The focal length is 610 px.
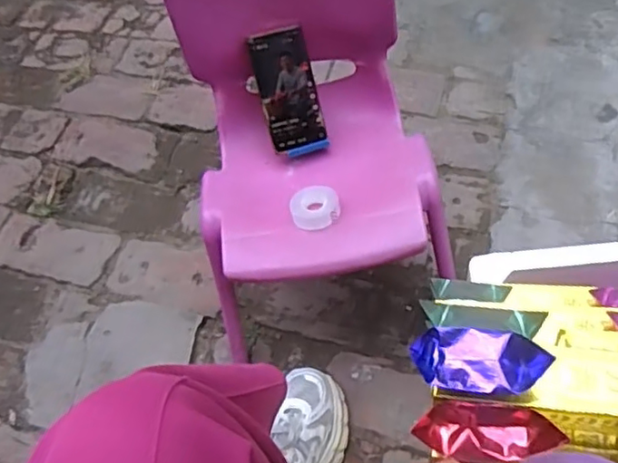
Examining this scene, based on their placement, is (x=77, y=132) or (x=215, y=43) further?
(x=77, y=132)

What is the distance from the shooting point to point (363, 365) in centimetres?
89.9

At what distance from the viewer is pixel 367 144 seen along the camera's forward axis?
0.80 meters

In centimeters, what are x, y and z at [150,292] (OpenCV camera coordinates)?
(-26.5, 10.0, 103.5)

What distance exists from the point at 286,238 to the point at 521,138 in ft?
1.59

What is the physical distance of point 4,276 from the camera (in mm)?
1089

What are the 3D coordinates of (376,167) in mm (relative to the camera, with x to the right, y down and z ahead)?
(87, -84, 776)

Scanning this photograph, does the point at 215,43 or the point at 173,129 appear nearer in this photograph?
the point at 215,43

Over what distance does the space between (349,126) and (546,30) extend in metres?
0.55

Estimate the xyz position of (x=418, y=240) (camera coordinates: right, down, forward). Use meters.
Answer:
(0.131, 0.010, 0.717)

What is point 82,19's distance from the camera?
135.8 centimetres

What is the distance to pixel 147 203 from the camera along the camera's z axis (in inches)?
44.26

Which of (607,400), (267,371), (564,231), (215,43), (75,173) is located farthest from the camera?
(75,173)

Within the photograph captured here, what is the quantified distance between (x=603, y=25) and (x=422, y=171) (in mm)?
611

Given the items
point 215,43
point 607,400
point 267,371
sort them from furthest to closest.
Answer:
point 215,43, point 267,371, point 607,400

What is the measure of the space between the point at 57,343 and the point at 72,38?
0.70m

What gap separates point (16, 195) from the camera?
1.16m

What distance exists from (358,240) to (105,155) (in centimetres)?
65.2

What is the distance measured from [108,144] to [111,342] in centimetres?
40.8

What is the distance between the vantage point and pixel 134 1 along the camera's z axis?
136.4 cm

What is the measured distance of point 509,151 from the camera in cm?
98.9

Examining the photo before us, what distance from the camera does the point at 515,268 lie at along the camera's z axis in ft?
2.31

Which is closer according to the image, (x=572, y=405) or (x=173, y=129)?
(x=572, y=405)
